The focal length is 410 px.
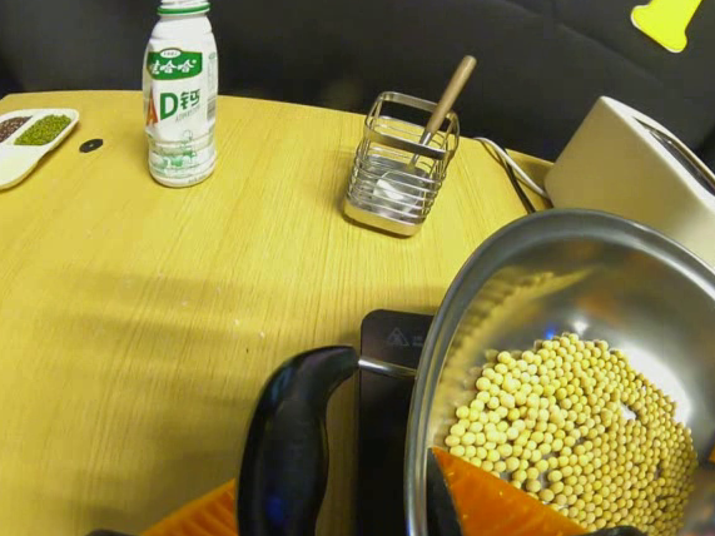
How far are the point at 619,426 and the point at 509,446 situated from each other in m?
0.09

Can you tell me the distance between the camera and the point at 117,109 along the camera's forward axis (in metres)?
0.43

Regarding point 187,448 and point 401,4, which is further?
point 401,4

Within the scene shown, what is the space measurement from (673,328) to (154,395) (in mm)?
354

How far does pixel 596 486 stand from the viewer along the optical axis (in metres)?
0.16

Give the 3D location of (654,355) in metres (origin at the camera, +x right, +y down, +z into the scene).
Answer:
(0.215, 0.070, 0.226)

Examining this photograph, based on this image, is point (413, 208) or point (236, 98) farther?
point (236, 98)

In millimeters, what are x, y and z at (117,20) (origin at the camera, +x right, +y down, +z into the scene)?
(-360, -424, 407)

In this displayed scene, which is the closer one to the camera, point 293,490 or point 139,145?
point 293,490

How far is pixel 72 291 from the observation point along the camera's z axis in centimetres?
24.6

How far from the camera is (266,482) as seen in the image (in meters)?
0.08

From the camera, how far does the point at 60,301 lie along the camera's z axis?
23.7cm

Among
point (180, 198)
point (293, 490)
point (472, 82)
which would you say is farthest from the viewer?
point (472, 82)

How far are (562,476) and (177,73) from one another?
0.40 m

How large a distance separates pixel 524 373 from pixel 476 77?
1.696 ft

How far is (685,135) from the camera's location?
572mm

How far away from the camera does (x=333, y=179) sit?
406 millimetres

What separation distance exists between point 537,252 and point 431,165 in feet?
0.57

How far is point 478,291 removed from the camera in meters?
0.16

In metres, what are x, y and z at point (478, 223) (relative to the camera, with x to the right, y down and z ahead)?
(0.127, -0.053, 0.403)

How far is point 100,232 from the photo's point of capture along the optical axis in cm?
29.1

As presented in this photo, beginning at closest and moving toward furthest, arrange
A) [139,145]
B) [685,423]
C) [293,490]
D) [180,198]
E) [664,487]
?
1. [293,490]
2. [664,487]
3. [685,423]
4. [180,198]
5. [139,145]

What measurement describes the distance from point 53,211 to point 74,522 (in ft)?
0.98
